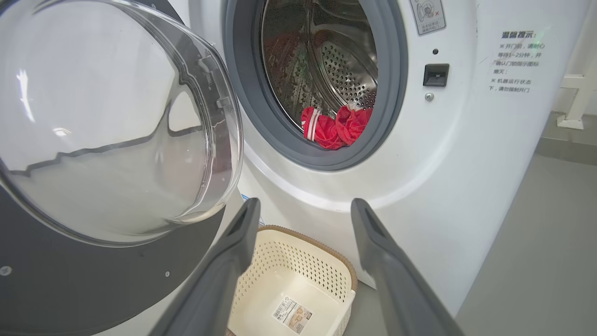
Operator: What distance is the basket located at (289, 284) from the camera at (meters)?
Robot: Roughly 0.544 m from the viewpoint.
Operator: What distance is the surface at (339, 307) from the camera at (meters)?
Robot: Roughly 0.475 m from the viewpoint.
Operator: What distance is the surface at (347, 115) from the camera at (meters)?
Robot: Roughly 0.435 m from the viewpoint.
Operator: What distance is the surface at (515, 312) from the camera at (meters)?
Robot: Roughly 0.408 m from the viewpoint.
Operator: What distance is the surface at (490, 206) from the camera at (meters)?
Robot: Roughly 0.239 m from the viewpoint.
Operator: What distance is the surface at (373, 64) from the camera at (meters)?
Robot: Roughly 0.566 m from the viewpoint.
